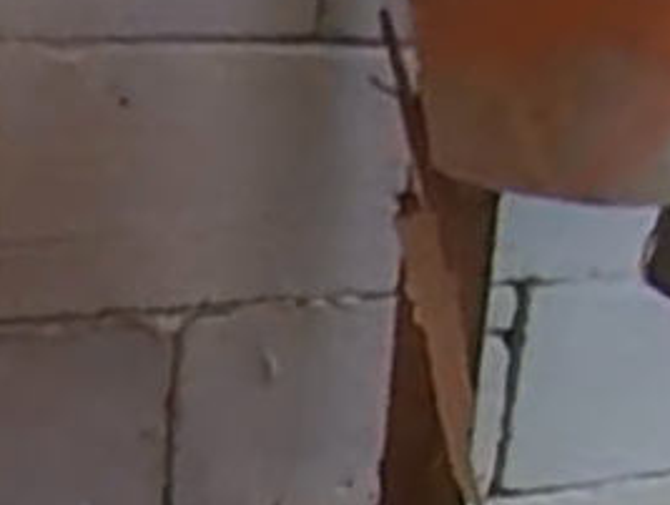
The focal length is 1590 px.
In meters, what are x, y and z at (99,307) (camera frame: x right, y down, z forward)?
(-0.180, 0.042, 1.205)

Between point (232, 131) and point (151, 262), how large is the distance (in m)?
0.12

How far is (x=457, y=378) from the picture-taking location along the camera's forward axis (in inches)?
45.35

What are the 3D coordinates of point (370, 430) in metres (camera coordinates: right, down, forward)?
(0.030, 0.152, 1.358)

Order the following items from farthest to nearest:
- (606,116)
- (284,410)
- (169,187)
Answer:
(284,410)
(169,187)
(606,116)

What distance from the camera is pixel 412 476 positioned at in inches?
46.54

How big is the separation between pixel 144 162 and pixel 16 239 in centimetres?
11.0

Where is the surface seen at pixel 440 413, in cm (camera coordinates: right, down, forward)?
(7.6, 11.7, 115.9)

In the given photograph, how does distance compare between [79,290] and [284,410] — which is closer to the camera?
[79,290]

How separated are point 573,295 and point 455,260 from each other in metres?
0.36

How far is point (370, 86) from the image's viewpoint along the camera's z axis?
4.013ft

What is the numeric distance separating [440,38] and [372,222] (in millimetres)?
357

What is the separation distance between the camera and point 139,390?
1247mm

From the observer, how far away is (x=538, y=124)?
874 millimetres

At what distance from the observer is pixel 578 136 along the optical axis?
85.5cm

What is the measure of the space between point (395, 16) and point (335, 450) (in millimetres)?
365

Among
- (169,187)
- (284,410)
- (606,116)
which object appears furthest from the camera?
(284,410)

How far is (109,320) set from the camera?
1.22 m

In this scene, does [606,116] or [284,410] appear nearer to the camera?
[606,116]

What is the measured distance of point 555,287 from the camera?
144.9 centimetres

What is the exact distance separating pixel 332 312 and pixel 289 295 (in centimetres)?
4.2

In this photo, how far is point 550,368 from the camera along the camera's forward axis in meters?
1.53
